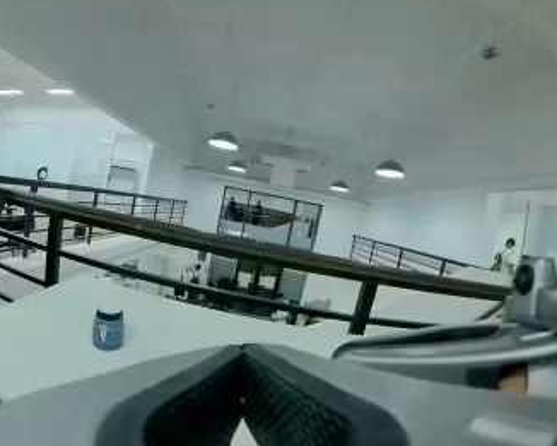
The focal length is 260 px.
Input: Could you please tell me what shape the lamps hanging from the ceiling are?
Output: Dome-shaped
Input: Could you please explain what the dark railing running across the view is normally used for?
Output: It is normally used to keep people from falling over the edge of a raised floor.
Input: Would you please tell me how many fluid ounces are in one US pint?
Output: There are 16 US fluid ounces in one US pint.
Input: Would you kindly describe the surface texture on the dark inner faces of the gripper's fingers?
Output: They have a textured surface with a fine, repeating raised pattern.
Input: farther from camera: the spot at (96, 58) or the cup located at (110, 330)? Answer in a sentence.
Output: Seen from the camera, of the spot at (96, 58) and the cup located at (110, 330) the further one is the spot at (96, 58).
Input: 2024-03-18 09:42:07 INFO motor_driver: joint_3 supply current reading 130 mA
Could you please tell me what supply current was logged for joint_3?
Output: 130 mA
